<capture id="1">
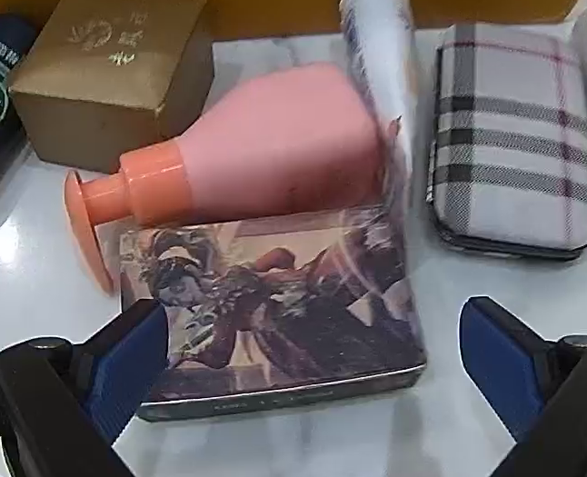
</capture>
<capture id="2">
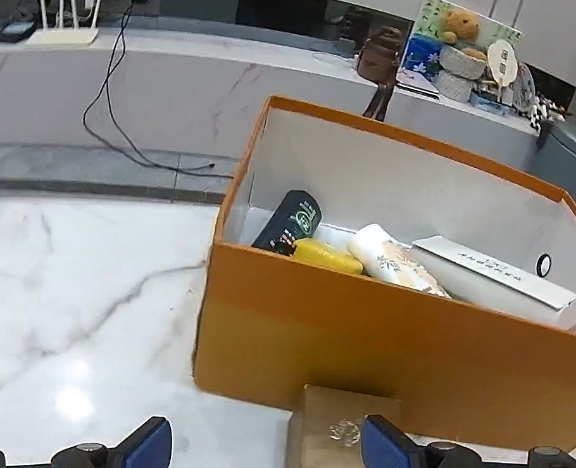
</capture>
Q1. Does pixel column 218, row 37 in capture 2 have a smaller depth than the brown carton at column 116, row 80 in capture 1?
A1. no

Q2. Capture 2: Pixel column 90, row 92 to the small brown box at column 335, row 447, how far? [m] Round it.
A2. 1.20

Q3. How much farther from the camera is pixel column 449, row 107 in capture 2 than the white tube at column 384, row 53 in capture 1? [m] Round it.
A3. 1.10

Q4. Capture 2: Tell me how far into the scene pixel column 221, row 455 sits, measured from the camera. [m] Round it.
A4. 0.24

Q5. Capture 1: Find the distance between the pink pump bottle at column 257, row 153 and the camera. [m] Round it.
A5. 0.20

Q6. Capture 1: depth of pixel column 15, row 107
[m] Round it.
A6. 0.22

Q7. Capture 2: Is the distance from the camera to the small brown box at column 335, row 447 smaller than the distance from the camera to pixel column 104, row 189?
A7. yes

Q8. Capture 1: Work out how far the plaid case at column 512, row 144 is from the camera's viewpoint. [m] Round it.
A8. 0.23

